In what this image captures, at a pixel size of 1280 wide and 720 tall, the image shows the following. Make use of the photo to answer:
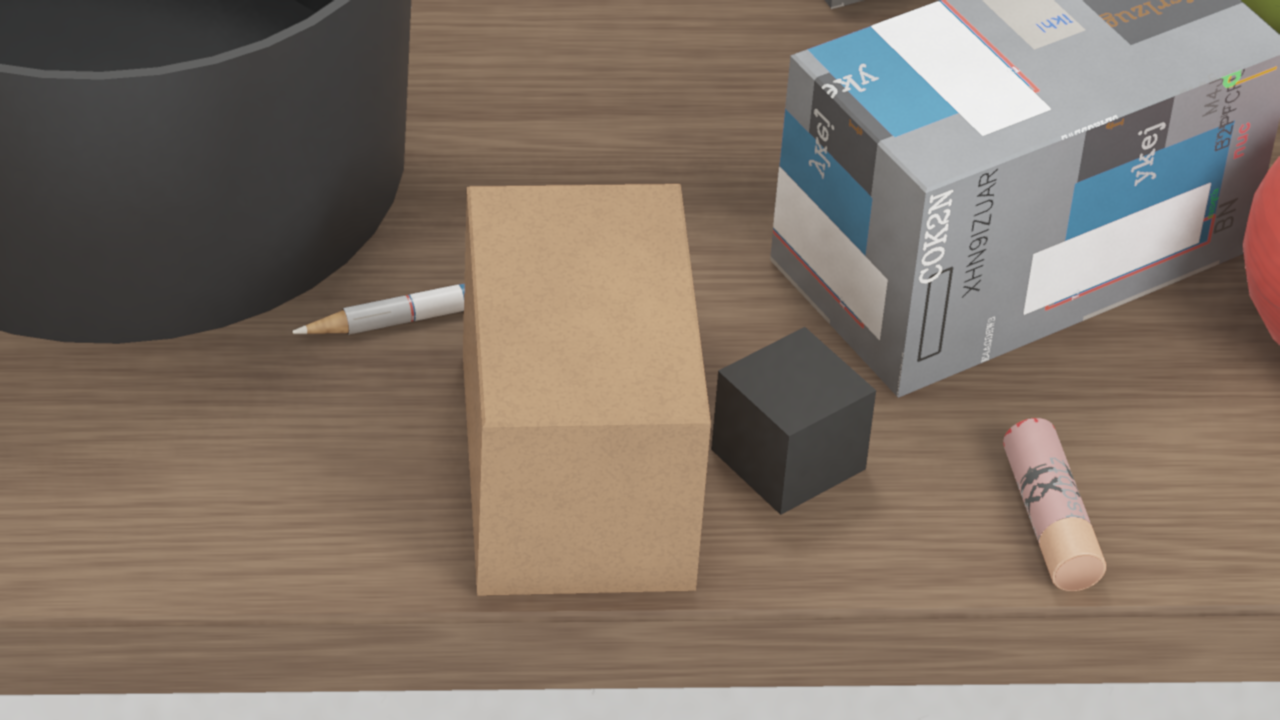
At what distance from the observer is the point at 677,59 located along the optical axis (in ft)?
3.667

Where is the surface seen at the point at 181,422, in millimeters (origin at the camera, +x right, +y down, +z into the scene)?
(-122, 17, 998)

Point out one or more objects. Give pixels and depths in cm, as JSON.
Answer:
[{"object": "cube", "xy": [792, 420], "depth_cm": 96.8}]

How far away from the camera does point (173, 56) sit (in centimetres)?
110.1

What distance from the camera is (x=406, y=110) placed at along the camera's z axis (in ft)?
3.478

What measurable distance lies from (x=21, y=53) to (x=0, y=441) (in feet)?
0.511

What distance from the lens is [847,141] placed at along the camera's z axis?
3.257 ft

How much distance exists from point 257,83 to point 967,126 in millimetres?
185

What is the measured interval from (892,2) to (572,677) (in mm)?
273

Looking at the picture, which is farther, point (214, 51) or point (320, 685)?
point (214, 51)

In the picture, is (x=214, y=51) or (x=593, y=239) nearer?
(x=593, y=239)

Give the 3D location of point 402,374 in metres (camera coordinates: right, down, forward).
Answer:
(-0.064, 0.004, 1.015)

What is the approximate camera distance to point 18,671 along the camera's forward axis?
957 mm

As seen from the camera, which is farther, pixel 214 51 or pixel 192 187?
pixel 214 51

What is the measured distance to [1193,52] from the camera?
101.2 centimetres

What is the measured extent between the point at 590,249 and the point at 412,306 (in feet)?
0.265

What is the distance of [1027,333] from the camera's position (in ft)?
3.386

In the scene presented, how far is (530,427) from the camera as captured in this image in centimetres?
91.7
